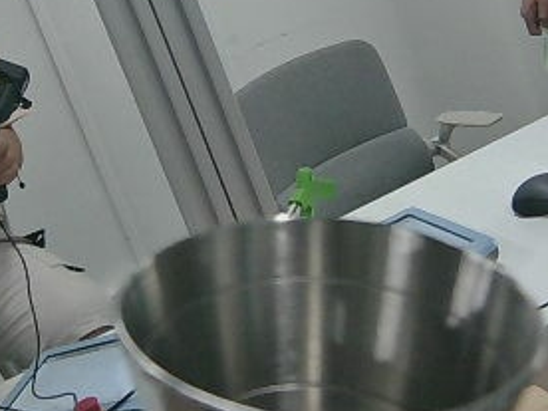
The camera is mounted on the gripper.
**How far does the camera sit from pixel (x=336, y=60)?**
Approx. 7.1 feet

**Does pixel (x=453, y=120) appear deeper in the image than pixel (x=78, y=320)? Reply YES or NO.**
YES

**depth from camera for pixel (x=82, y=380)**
Approx. 3.8 feet

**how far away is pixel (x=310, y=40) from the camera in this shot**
Approx. 9.1 feet

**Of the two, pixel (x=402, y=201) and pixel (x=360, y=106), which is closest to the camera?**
Pixel (x=402, y=201)

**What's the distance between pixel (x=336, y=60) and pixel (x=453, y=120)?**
Approx. 1.0 feet

